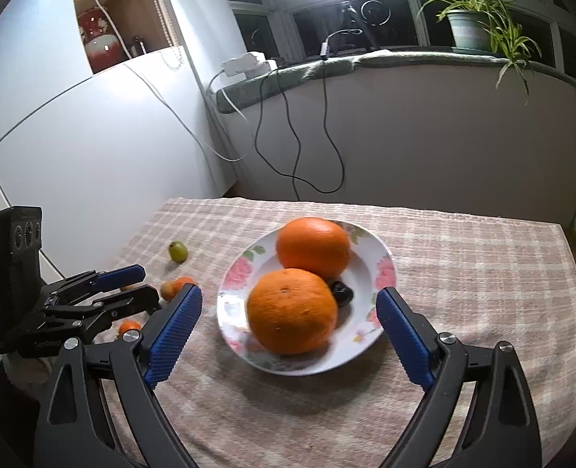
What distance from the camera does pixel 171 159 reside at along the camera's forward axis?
57.3cm

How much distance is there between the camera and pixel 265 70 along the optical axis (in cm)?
52.9

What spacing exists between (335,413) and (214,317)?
0.170 metres

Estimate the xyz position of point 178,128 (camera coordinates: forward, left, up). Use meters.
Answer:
(0.572, 0.311, 0.297)

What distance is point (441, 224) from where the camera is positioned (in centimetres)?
25.6

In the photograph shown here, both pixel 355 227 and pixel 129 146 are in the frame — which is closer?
pixel 355 227

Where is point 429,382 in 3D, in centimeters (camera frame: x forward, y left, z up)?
(5.6, -4.6, -4.9)

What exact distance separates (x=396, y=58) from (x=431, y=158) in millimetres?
250

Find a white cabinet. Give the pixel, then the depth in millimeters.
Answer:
[94,134], 364 millimeters

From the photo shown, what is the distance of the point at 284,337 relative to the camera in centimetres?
16.1

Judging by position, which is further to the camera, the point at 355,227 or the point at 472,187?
the point at 472,187

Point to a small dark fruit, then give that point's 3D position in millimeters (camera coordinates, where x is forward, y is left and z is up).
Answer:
(341, 292), at (207, -49, -54)

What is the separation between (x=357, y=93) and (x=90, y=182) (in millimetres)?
636

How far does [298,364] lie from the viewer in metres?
0.166

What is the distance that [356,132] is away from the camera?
20.41 inches

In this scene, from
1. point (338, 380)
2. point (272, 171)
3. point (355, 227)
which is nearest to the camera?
point (338, 380)

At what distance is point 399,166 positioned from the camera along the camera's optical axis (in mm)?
529

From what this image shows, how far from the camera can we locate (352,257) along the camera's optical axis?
244 millimetres

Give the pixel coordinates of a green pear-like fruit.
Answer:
[178,251]

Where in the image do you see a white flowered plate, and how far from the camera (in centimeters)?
[378, 249], 22.4 centimeters

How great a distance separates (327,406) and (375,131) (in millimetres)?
541
